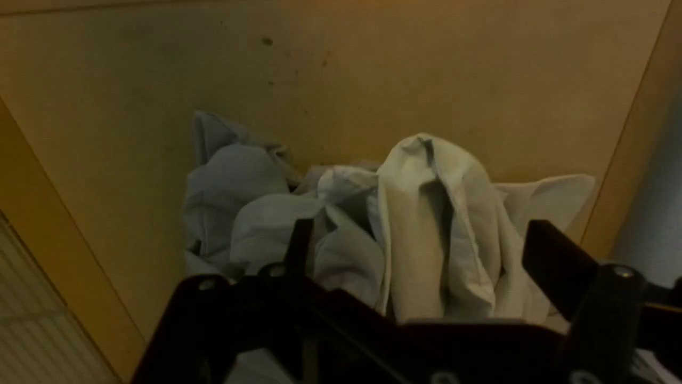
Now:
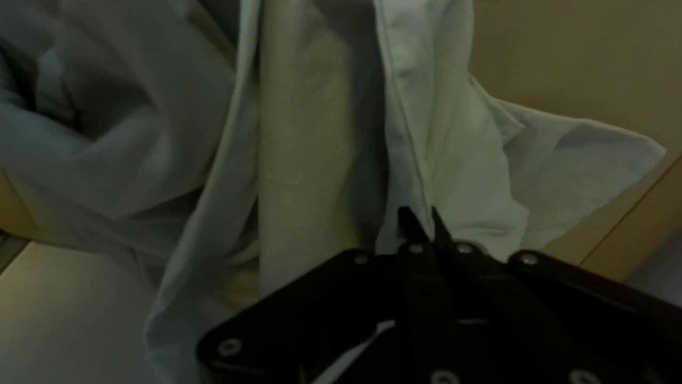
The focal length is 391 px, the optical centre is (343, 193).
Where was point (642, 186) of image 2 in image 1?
[592, 201]
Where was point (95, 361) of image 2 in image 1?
out of view
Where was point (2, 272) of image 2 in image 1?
out of view
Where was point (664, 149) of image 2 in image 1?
[593, 178]
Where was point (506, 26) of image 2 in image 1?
[479, 145]
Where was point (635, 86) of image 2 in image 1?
[563, 150]
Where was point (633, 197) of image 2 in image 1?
[589, 208]
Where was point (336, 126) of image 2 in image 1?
[424, 248]
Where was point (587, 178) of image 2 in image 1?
[557, 208]
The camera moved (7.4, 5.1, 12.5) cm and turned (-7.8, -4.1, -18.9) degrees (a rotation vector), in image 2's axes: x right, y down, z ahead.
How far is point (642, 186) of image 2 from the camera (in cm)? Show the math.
Match in image 1: (592, 201)
Lens distortion: small
Corrected for the turn = (592, 201) rotated by (7.8, 4.1, 18.9) degrees = (622, 236)
Shift in y = 236 - 186 = 50 px
Pixels from centre = 236 - 193 = 43 px
Depth = (focal length × move down - pixels from centre × move ahead) / shift = (391 × 5.1 - 43 × 12.5) / 50 = (1994.1 - 537.5) / 50 = 1456.6 / 50 = 29.1 cm
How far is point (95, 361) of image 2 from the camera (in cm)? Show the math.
Match in image 1: out of view, so can't triangulate
Depth by eye ≈ 36.5 cm
